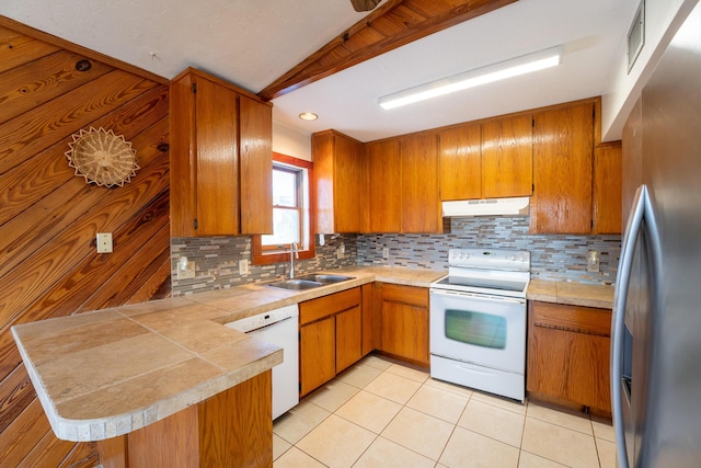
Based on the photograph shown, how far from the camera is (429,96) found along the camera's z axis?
200cm

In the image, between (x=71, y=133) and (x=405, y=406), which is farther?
(x=405, y=406)

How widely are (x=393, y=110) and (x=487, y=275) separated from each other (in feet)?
5.71

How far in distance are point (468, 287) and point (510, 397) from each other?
0.86 m

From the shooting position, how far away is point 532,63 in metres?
1.57

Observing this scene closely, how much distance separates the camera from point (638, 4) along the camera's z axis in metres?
1.21

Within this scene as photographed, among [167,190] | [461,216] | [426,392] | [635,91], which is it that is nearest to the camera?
[635,91]

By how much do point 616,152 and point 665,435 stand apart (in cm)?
231

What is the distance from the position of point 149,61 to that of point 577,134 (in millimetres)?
2964

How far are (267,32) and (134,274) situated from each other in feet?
5.12

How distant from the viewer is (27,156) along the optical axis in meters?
1.37

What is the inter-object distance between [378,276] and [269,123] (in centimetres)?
167

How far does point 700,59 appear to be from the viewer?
1.37ft

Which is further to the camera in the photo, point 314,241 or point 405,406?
point 314,241

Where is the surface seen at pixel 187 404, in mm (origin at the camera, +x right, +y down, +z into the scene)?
(-454, 477, 799)

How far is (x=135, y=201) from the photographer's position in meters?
1.71

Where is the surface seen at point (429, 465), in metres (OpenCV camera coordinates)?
(0.45, 1.30, 1.62)

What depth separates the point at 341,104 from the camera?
225 centimetres

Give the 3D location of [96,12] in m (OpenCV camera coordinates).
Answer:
(-1.14, -0.99, 1.29)

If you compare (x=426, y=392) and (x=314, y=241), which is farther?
(x=314, y=241)

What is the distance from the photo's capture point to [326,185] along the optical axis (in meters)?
2.89

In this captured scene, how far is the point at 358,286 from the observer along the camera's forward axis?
2662 mm

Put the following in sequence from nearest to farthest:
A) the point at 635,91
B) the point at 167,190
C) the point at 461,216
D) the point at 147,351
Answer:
the point at 147,351 < the point at 635,91 < the point at 167,190 < the point at 461,216
